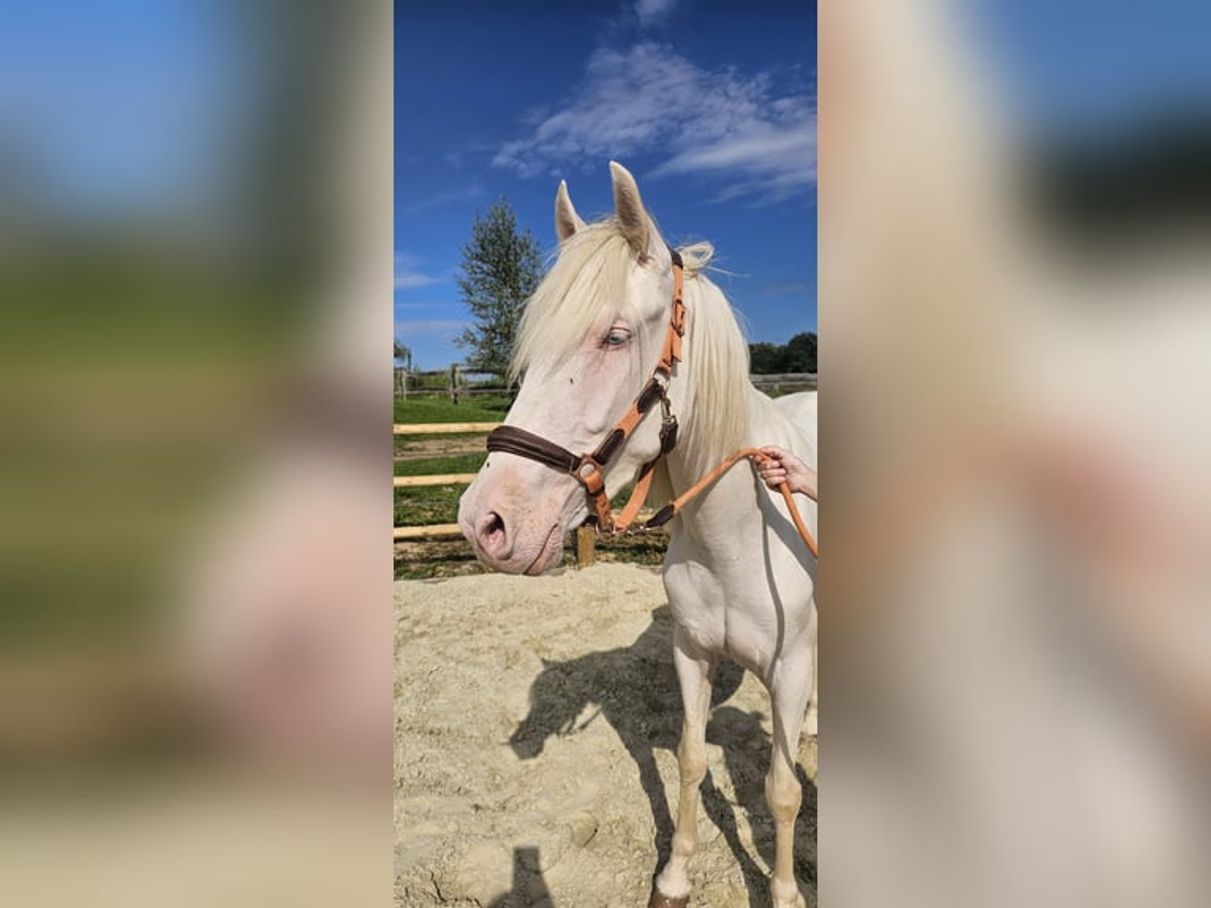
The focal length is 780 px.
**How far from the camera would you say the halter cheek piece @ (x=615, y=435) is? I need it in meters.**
Approximately 1.196 m

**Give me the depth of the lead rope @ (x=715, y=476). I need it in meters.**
Approximately 1.304 m

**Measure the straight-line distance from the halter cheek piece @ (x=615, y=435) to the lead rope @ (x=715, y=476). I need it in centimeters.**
Approximately 21.1 cm

